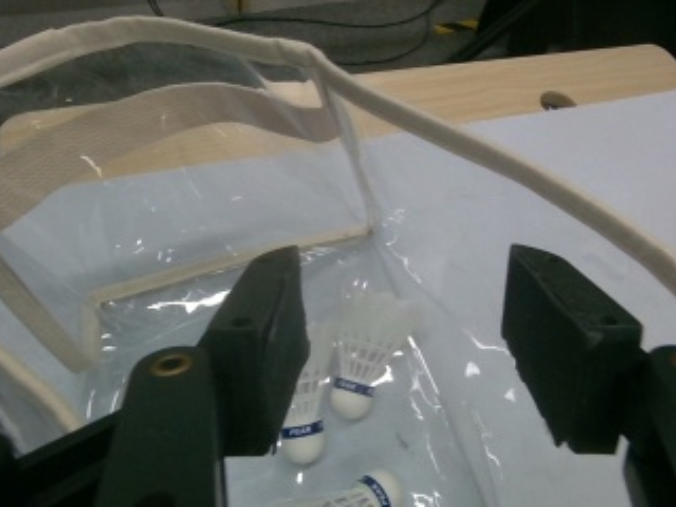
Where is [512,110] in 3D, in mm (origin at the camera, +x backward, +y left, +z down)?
(-502, -195, -159)

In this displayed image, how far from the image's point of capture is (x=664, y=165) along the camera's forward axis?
0.47 metres

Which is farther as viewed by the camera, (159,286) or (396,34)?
(396,34)

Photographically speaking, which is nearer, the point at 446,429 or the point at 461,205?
the point at 446,429

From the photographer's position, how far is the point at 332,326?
12.46 inches

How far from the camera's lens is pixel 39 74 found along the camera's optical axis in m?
0.22

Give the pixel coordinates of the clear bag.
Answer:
[229, 212]

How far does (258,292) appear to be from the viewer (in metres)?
0.08

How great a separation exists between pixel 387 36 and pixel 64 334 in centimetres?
157.7

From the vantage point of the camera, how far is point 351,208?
0.37 m

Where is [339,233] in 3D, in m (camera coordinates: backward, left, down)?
(-0.356, -0.001, -0.015)

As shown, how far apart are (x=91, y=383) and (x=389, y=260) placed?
0.702ft

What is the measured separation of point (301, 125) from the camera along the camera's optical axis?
22.2 centimetres

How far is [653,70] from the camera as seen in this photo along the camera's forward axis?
59.1 cm

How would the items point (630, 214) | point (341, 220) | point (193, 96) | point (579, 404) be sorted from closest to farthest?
point (579, 404) < point (193, 96) < point (341, 220) < point (630, 214)

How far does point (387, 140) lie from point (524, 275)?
1.115 feet

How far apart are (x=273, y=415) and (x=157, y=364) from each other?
0.070 ft

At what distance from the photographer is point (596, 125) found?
47.6 centimetres
